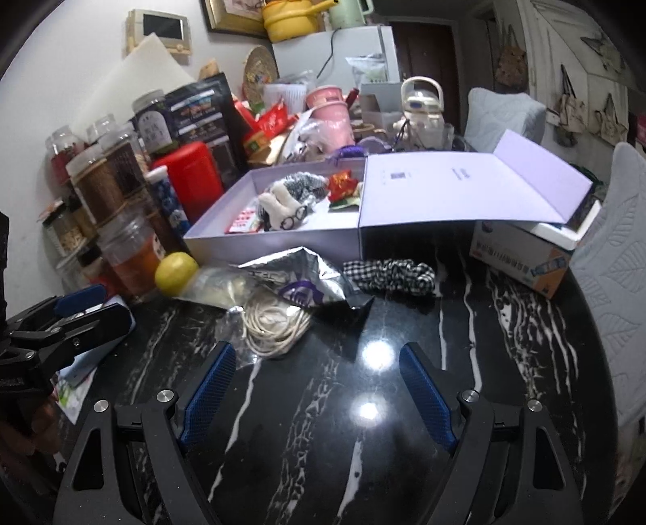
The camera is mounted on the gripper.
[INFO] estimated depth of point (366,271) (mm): 233
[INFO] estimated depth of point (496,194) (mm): 207
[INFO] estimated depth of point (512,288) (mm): 205
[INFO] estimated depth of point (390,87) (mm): 508
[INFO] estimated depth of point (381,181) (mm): 282
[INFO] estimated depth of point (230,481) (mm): 128
